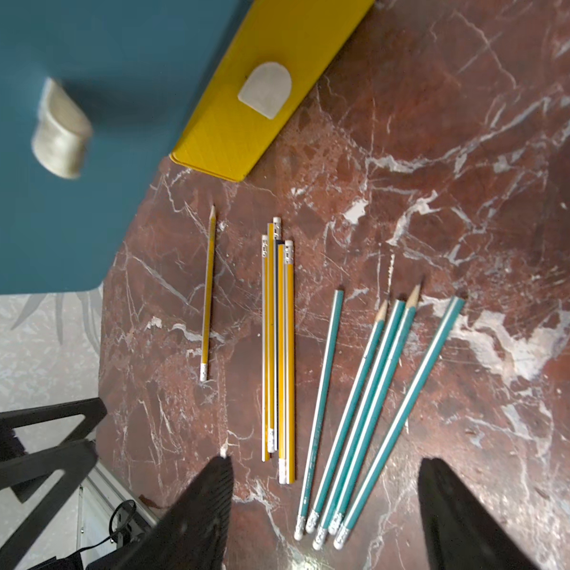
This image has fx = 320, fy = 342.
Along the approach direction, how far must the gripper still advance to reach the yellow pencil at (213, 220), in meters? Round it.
0.29 meters.
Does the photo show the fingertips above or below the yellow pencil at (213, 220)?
Below.
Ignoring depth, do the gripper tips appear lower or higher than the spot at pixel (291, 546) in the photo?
Higher.
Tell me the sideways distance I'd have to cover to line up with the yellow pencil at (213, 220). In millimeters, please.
Left: 126 millimeters.
